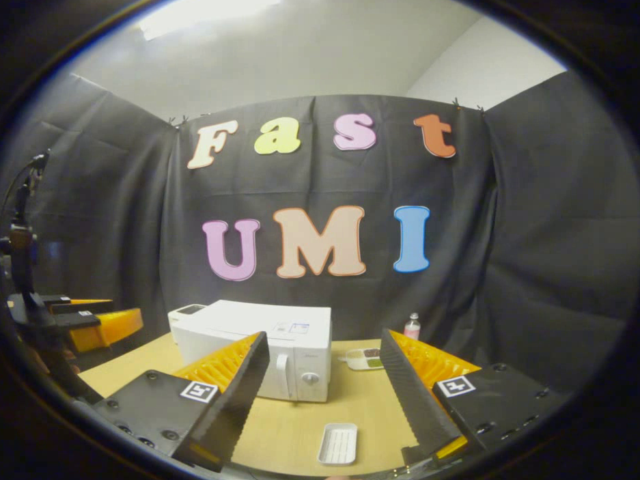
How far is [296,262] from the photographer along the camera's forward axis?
0.894 meters

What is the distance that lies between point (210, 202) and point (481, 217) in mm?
1254

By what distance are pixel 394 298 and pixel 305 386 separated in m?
0.568

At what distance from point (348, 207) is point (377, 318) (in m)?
0.548

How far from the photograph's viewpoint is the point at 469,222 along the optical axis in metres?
0.776

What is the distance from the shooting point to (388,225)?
857mm

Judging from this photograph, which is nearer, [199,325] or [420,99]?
[199,325]

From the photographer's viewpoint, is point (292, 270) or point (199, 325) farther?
point (292, 270)

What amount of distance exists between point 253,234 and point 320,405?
773mm

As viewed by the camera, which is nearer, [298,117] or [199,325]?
[199,325]

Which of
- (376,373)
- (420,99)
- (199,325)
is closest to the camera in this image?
(199,325)

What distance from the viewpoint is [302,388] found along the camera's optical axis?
0.437 m

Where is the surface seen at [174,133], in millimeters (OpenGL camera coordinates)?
(-878, 732, -945)

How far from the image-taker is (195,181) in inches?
36.17

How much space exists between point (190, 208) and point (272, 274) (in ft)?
1.757

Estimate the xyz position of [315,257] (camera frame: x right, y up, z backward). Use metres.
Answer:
(-0.017, -0.082, -0.885)

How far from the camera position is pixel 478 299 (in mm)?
805

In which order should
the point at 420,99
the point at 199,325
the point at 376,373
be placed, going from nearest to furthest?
the point at 199,325, the point at 376,373, the point at 420,99

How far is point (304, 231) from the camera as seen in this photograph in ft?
2.922

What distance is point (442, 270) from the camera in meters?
0.819

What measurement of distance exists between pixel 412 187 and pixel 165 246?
1.194 m

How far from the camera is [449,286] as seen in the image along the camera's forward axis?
824 millimetres

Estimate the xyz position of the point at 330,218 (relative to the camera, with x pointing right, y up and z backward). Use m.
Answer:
(0.042, 0.100, -0.881)
